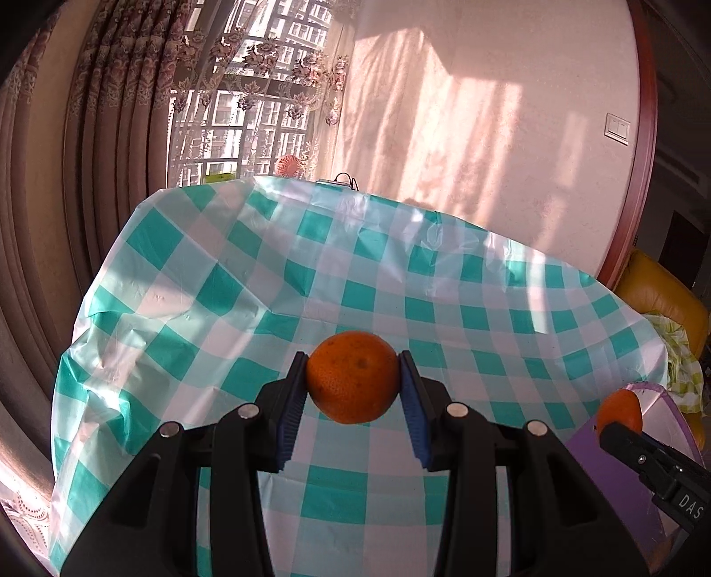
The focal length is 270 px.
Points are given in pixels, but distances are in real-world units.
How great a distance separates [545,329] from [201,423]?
60.5cm

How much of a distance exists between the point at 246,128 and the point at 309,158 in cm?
35.2

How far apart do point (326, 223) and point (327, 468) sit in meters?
0.415

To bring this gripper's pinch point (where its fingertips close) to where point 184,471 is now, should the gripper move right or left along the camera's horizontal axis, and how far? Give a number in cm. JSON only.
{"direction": "left", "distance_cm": 4.7}

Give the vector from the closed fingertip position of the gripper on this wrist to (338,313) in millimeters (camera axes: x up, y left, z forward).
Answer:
(0, 25, 311)

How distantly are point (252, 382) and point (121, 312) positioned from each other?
0.568 ft

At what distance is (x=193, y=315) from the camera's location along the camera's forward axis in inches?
11.88

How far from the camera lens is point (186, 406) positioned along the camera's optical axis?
0.230m

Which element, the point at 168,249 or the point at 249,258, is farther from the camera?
the point at 249,258

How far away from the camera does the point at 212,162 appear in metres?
1.014

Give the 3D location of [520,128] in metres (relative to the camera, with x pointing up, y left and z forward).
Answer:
(0.557, -0.567, 0.685)

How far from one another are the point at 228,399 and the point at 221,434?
0.736ft

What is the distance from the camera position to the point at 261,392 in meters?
0.091

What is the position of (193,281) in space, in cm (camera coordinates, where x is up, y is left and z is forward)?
(1.3, 19.5, 29.0)

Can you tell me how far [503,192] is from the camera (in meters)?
0.806

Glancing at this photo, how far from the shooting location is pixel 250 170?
120.6 cm

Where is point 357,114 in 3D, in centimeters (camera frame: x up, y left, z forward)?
(73.1, -1.4, 95.7)

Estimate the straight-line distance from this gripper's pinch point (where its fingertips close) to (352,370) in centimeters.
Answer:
3.0

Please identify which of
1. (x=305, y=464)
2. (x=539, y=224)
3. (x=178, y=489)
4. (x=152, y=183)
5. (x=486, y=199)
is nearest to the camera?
(x=178, y=489)

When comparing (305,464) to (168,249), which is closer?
(305,464)

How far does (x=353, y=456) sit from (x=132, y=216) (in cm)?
35.3

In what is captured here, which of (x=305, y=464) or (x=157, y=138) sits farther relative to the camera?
(x=157, y=138)

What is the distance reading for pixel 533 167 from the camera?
2.276 ft

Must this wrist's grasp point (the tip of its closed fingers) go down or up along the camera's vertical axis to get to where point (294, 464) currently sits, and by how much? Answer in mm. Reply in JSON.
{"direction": "down", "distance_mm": 126}

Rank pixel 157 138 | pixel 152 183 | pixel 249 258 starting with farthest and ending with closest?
pixel 152 183, pixel 157 138, pixel 249 258

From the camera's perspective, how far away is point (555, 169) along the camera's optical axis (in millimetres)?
636

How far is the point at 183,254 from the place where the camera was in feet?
0.924
